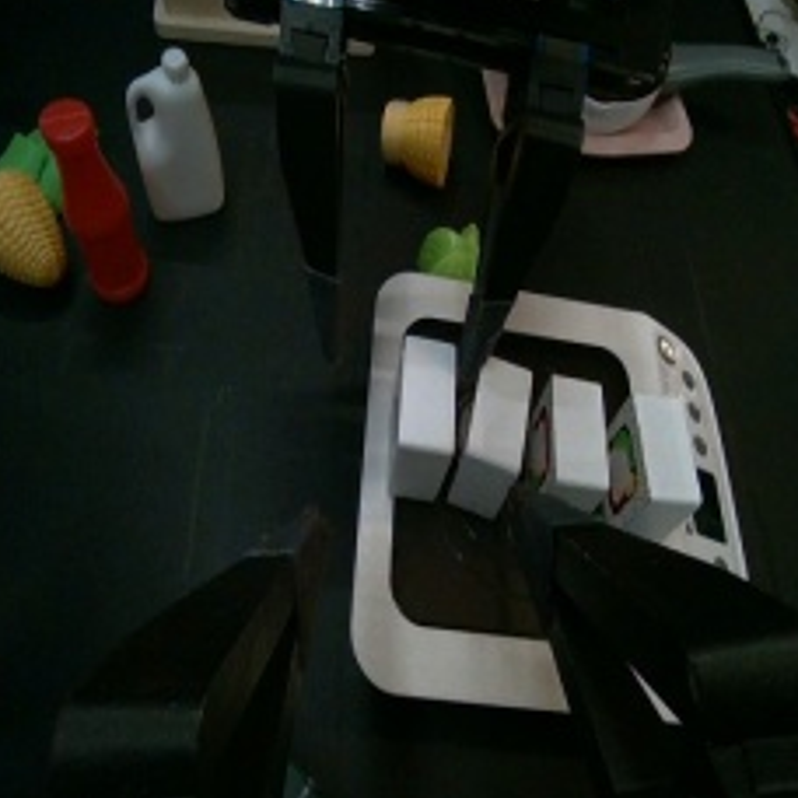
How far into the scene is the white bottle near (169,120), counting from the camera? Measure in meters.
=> Depth: 0.264 m.
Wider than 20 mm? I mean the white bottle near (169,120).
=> Yes.
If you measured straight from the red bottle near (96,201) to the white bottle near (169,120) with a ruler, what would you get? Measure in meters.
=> About 0.050 m.
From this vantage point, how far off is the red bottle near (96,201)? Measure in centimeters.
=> Around 23.8 cm.
